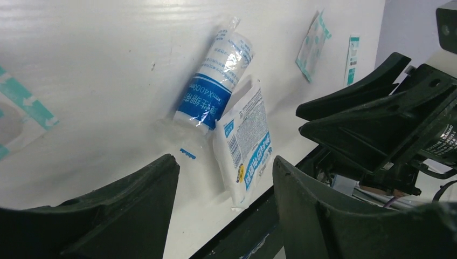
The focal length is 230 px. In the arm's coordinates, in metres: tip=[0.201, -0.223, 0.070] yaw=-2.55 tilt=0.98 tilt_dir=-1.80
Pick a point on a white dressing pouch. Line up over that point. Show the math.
White dressing pouch: at (242, 141)
Spot straight below the gripper: (169, 137)
Error right in the image ≈ 0.063 m
Error up in the image ≈ -0.014 m
Image right, in the arm's axes = (cos(yaw), sin(yaw)) = (cos(-2.55), sin(-2.55)) = (-0.830, -0.558)
Image up, in the arm's axes = (-sin(yaw), cos(yaw)) = (0.558, -0.830)
Move = error right × image right + error up × image up = 0.063 × (-0.830, -0.558) + (-0.014) × (0.558, -0.830) = (-0.060, -0.024) m
New position = tip + move = (0.201, -0.223) + (-0.060, -0.024) = (0.141, -0.247) m
Distance to move = √((-0.060)² + (-0.024)²) = 0.065 m
Lined up before moving (within 0.02 m)? 0.065 ≥ 0.02, so no
